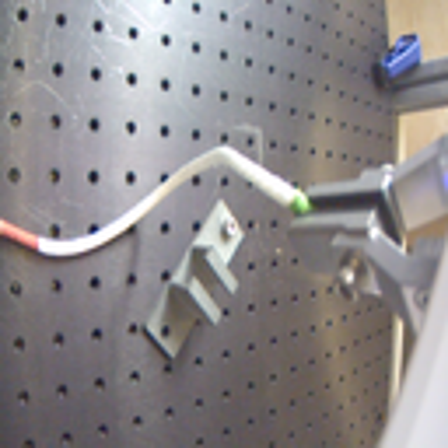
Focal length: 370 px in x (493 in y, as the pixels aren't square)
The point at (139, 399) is 0.0 centimetres above the table.
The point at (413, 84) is 2.8 centimetres above the table.
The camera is 22.5 centimetres above the table.
